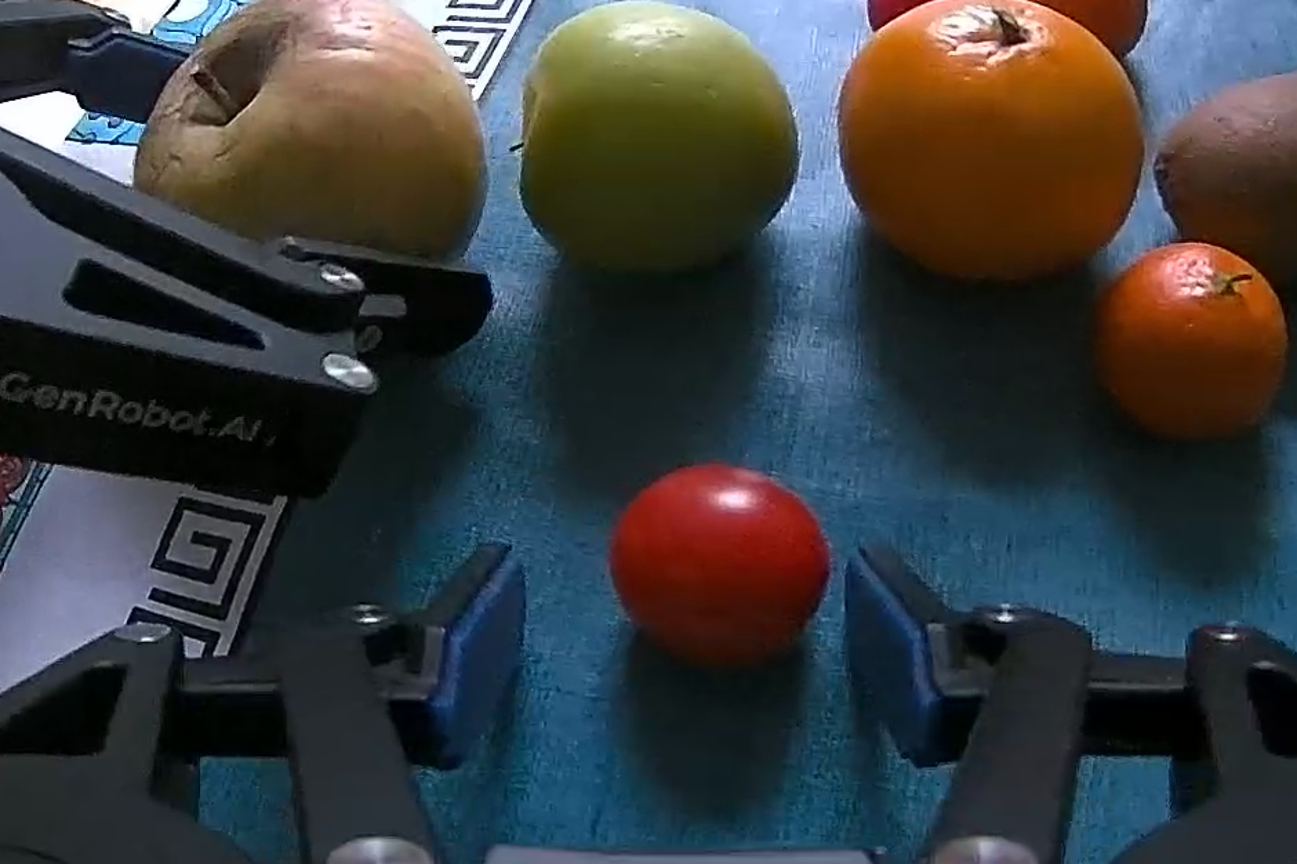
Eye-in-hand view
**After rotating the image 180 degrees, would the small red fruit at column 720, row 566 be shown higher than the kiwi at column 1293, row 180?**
yes

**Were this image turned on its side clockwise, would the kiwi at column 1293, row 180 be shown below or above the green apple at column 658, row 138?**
below

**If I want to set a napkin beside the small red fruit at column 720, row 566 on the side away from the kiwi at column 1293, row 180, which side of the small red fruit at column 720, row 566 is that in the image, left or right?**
left

